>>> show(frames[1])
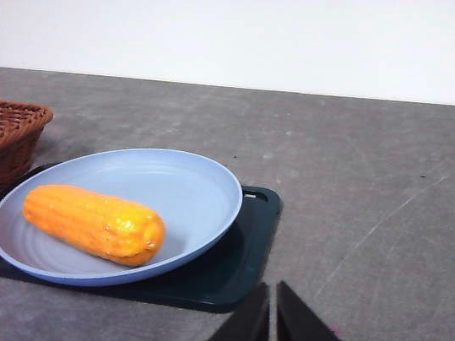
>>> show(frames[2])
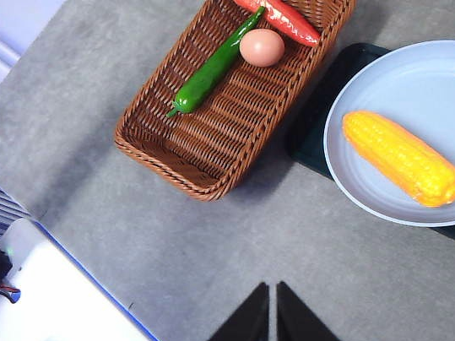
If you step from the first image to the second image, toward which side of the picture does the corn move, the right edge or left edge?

right edge

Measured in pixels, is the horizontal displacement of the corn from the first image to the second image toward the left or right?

right

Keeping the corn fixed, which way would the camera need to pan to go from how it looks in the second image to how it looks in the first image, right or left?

right

